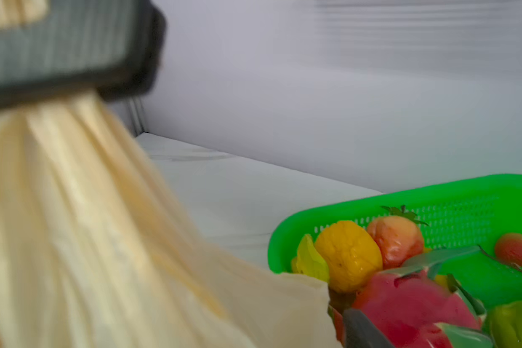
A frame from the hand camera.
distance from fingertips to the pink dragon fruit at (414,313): 176 mm
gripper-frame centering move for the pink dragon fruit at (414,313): right 127 mm / down 95 mm
